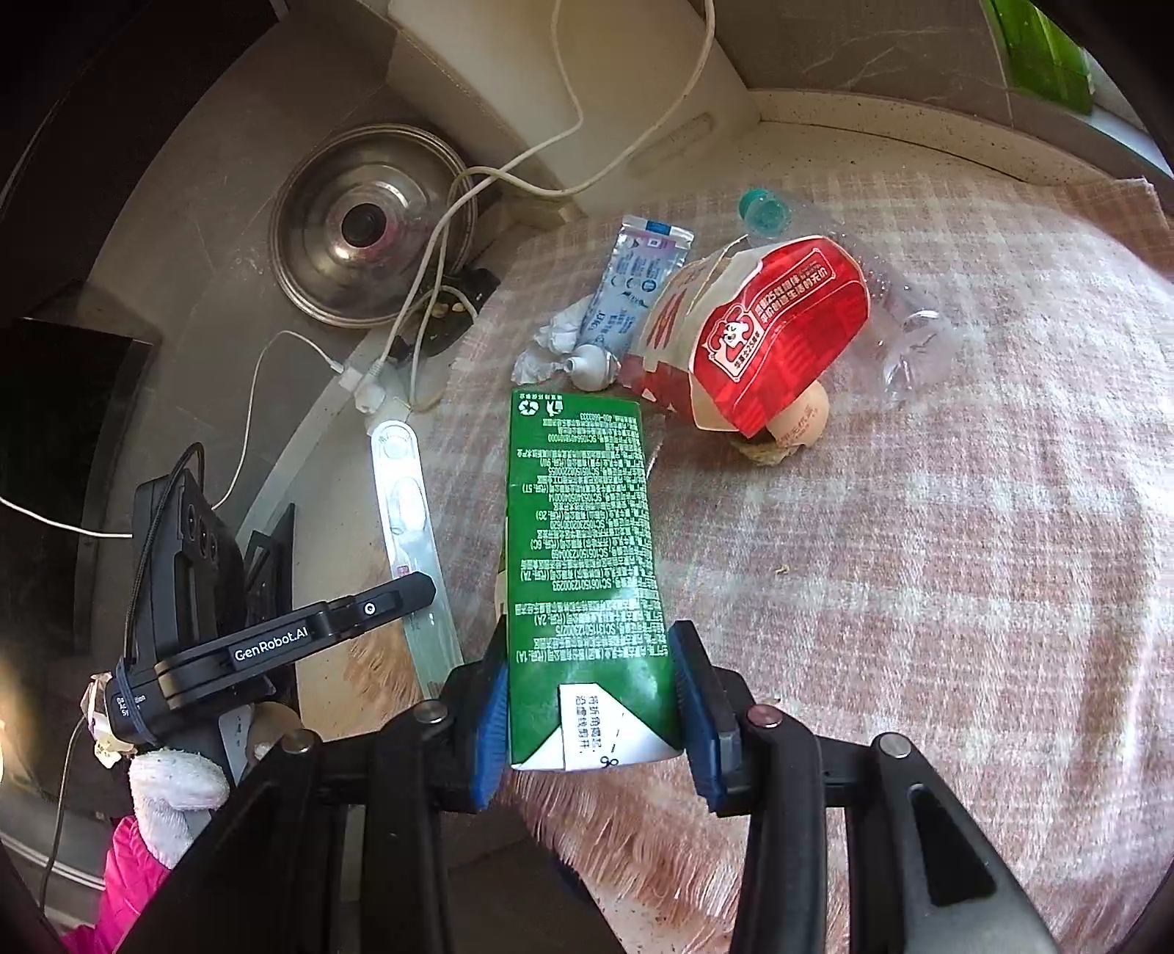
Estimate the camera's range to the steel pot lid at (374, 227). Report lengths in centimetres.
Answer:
45.9 cm.
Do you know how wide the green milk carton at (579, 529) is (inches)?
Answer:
1.4 in.
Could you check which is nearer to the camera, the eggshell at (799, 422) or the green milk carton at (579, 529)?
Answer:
The green milk carton.
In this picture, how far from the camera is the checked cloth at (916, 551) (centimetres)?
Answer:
14.3 cm.
